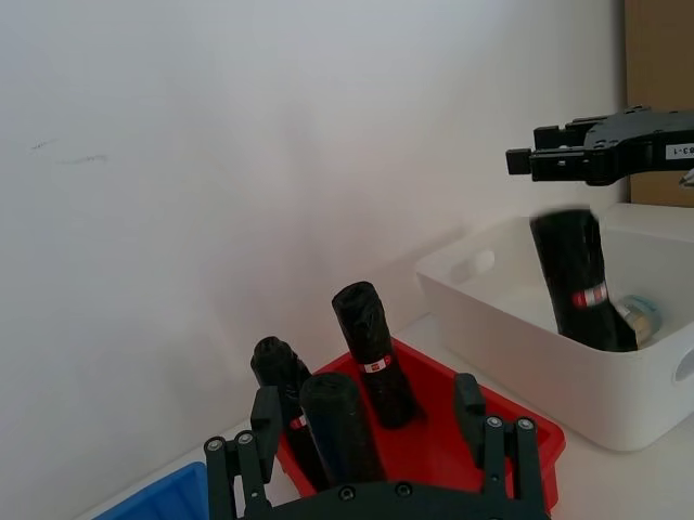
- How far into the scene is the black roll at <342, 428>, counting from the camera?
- The depth is 28.0 cm.
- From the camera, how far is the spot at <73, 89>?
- The camera is 40.3 cm from the spot at <73, 89>.
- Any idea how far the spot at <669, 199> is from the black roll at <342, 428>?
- Looks like 78.6 cm.
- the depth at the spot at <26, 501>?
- I'd say 44.5 cm.
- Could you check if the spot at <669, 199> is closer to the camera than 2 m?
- yes
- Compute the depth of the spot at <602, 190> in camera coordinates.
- Approximately 81.8 cm.
